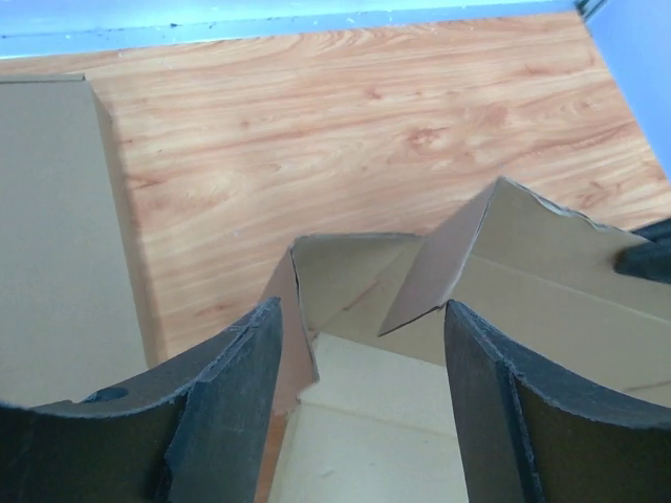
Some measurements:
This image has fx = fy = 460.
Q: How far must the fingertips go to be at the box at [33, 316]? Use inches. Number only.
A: 9.7
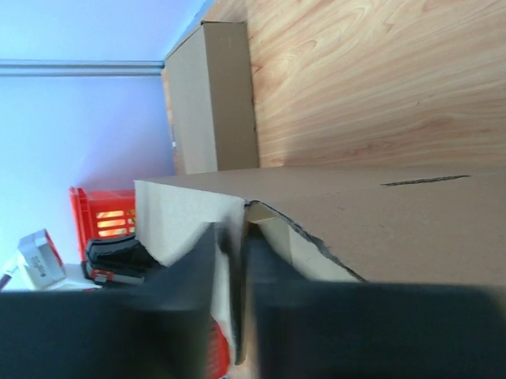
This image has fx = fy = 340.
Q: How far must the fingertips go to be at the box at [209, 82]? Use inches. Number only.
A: 13.0
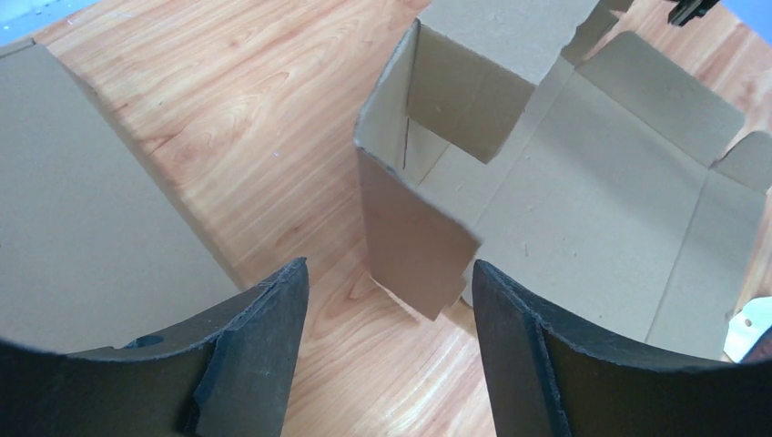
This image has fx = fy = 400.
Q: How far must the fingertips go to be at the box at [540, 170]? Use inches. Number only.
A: 10.8
